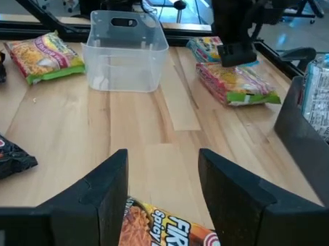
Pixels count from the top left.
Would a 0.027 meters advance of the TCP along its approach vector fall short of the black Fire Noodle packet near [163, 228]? yes
